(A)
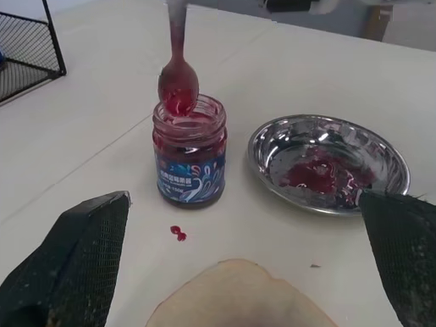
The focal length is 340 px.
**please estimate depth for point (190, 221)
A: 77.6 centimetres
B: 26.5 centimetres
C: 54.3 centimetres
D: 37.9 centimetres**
B: 26.5 centimetres

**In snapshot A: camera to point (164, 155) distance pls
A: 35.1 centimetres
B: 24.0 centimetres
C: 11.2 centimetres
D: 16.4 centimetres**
B: 24.0 centimetres

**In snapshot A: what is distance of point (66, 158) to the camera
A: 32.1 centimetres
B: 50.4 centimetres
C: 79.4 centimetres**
A: 32.1 centimetres

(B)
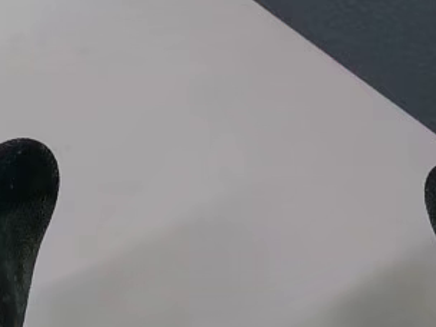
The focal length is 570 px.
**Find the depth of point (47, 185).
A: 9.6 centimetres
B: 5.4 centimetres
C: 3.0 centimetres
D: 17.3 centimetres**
A: 9.6 centimetres

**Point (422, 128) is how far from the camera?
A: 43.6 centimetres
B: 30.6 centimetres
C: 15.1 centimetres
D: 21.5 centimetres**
D: 21.5 centimetres

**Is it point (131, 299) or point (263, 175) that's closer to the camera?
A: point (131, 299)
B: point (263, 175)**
A: point (131, 299)

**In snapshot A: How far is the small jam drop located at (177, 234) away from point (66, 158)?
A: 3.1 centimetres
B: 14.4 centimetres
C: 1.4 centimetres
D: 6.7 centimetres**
B: 14.4 centimetres

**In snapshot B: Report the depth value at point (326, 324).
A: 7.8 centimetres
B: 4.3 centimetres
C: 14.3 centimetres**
C: 14.3 centimetres

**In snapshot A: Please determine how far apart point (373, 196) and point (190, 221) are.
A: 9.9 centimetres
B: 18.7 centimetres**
B: 18.7 centimetres

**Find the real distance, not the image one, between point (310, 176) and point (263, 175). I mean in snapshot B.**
1.5 centimetres

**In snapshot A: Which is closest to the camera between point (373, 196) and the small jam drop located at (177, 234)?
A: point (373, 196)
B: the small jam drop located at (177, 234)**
A: point (373, 196)

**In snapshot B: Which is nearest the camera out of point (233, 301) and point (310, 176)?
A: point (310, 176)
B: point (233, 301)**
B: point (233, 301)

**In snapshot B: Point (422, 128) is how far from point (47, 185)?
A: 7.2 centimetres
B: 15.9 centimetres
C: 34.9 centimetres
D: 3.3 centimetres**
B: 15.9 centimetres

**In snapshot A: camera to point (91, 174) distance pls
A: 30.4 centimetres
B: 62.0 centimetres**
A: 30.4 centimetres

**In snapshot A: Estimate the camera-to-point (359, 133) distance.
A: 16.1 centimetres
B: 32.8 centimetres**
B: 32.8 centimetres

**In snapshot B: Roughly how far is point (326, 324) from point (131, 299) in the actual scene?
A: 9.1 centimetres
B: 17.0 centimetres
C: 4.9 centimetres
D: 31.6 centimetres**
C: 4.9 centimetres

